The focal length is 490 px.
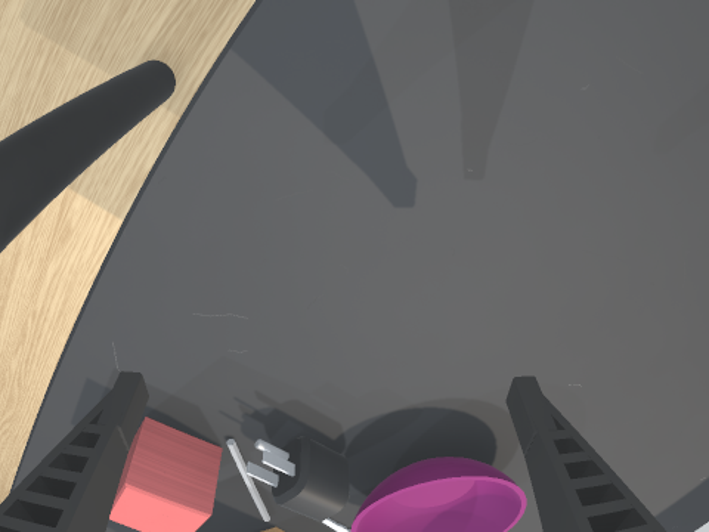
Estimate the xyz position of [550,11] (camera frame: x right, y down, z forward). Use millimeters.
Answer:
(65, -81, 136)

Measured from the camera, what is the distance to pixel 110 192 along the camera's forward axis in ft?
3.160

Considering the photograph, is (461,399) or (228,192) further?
(461,399)

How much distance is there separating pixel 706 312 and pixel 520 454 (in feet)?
0.423

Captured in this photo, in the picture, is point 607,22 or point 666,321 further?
point 666,321

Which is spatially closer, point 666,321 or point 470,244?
point 470,244

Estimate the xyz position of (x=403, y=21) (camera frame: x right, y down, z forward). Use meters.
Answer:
(0.016, -0.074, 0.136)

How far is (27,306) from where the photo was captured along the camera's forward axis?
110.5cm

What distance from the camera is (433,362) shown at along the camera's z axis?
0.689ft

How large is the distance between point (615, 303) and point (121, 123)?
637mm

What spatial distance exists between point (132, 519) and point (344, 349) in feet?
0.447

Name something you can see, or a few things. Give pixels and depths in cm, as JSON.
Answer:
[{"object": "block", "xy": [167, 481], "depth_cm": 19.9}, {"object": "plug", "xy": [305, 478], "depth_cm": 20.5}, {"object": "bowl", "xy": [442, 500], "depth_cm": 26.7}]

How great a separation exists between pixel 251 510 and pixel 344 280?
0.582 feet

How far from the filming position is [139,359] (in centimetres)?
20.0

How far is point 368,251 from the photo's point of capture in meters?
0.178

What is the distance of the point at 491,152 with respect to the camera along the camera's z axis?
161 mm

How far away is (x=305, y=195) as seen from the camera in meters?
0.165

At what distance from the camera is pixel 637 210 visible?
176 millimetres
